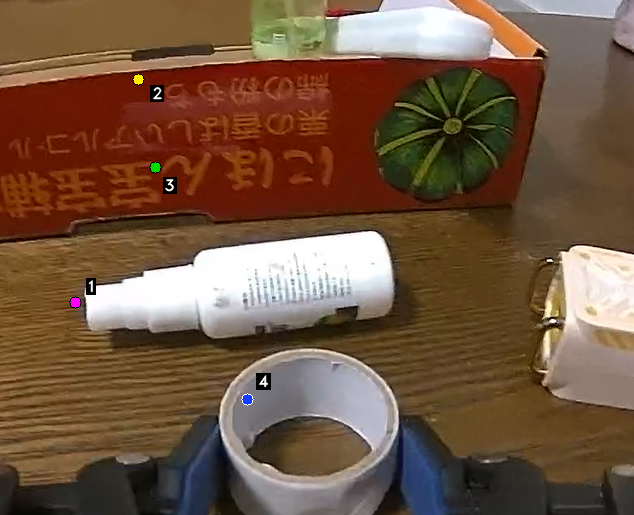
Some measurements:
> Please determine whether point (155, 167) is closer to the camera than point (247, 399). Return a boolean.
false
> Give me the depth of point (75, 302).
around 21.6 centimeters
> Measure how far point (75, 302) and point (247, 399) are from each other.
around 9.5 centimeters
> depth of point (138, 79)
around 20.9 centimeters
